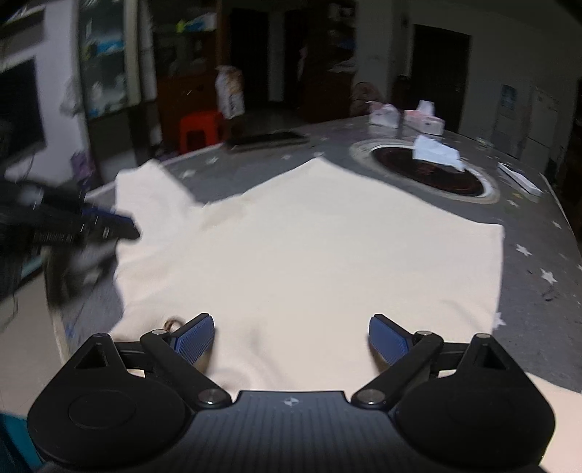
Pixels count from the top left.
Find the depth of the point at (170, 135). (in millimeters) Return JSON.
=> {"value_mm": 1832}
Distance from camera: which is greater, the point at (209, 90) or the point at (255, 263)? Return JSON.
=> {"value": "point at (209, 90)"}
Need depth of the point at (95, 107) from the camera. (in millimeters) Return JSON.
=> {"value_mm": 1113}
Is the point at (316, 198) nearer than 200 mm to the camera or not? Return JSON.
=> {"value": false}
What's the camera depth reading for the point at (364, 44) in millimeters? Return JSON.
=> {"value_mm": 3133}
